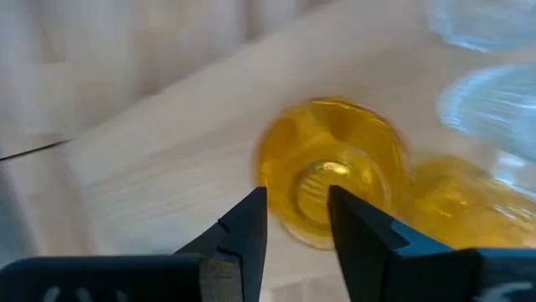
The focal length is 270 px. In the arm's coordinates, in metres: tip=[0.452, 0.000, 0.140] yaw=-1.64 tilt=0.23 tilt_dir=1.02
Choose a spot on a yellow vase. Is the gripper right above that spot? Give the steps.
Yellow vase: pixel (332, 145)
Going straight down, the gripper lands at: (313, 146)
Offset right in the image ≈ 0.013 m
Offset up in the image ≈ 0.002 m
Image right, in the arm's axes = (cos(yaw), sin(yaw)) = (cos(-1.64), sin(-1.64)) = (-0.069, -0.998)
Image up, in the arm's axes = (-sin(yaw), cos(yaw)) = (0.998, -0.069)
Move = offset right × image right + offset up × image up = 0.013 × (-0.069, -0.998) + 0.002 × (0.998, -0.069) = (0.001, -0.013) m
New position = tip + move = (0.452, 0.000) + (0.001, -0.013) = (0.453, -0.013) m
Length of the move = √(0.001² + (-0.013)²) = 0.013 m
Lined up (within 0.02 m)? 0.013 < 0.02, so yes
